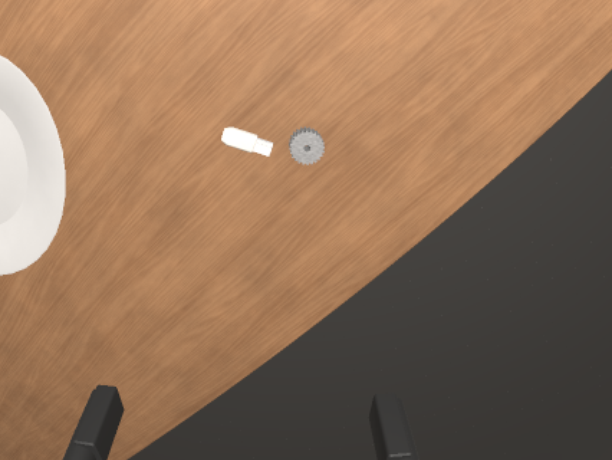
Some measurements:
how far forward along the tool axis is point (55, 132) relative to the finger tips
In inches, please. 10.1
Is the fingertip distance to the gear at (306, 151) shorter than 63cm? Yes
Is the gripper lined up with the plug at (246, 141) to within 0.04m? Yes
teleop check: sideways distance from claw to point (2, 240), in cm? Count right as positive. -29.5
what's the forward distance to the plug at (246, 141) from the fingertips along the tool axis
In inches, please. 10.5
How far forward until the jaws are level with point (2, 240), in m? 0.266
